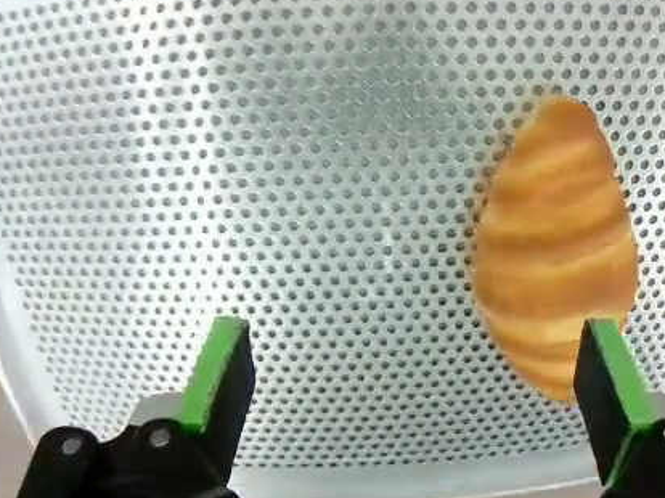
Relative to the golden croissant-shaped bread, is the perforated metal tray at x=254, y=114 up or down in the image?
up
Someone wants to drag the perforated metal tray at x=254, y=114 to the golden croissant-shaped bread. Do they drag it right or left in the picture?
right
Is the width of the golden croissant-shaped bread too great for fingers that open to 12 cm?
No
